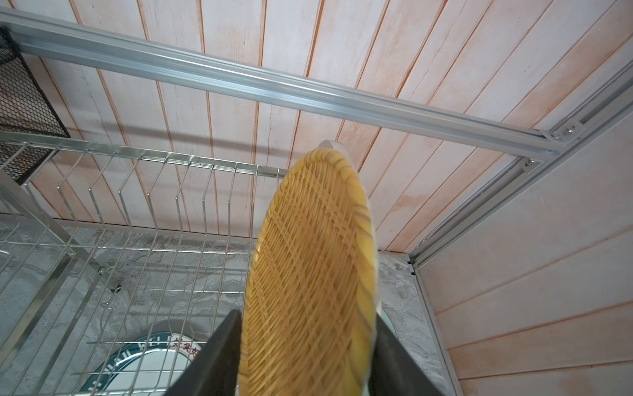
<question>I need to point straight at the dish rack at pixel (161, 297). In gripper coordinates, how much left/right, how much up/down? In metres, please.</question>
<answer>0.265 metres left and 0.271 metres down</answer>
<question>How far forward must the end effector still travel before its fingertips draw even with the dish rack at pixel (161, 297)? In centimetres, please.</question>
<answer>about 23.8 centimetres</answer>
